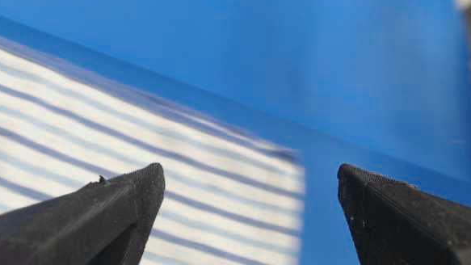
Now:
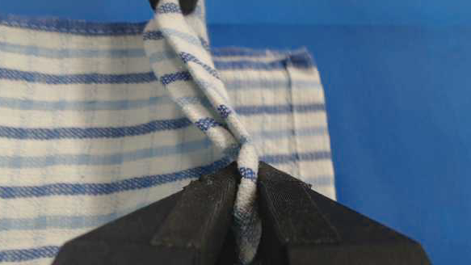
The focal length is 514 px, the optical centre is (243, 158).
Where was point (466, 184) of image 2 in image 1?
out of view
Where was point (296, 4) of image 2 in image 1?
[286, 112]
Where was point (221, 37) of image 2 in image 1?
[230, 119]
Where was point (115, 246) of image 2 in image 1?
on the gripper
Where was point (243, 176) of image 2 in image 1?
moved
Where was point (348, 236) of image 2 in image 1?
on the gripper
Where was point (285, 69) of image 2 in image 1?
[271, 157]
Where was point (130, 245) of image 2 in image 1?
on the gripper
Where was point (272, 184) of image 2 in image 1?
on the gripper
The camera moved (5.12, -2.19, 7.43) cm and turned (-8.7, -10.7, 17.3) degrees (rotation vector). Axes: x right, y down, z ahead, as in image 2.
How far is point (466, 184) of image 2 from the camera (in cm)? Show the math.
Match in image 1: out of view, so can't triangulate
Depth by eye ≈ 25.3 cm
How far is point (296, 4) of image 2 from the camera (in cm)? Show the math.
Match in image 1: (286, 112)
Lens distortion: small
With the camera's turn undone = (286, 112) rotated by (8.7, 10.7, -17.3) degrees = (358, 3)
Disparity in x = 358 − 296 = 62 px
Pixels from centre = 358 − 243 = 115 px
Depth = (focal length × move right − pixels from centre × move ahead) / disparity = (514 × 5.12 − 115 × 7.43) / 62 = (2631.68 − 854.45) / 62 = 1777.23 / 62 = 28.7 cm
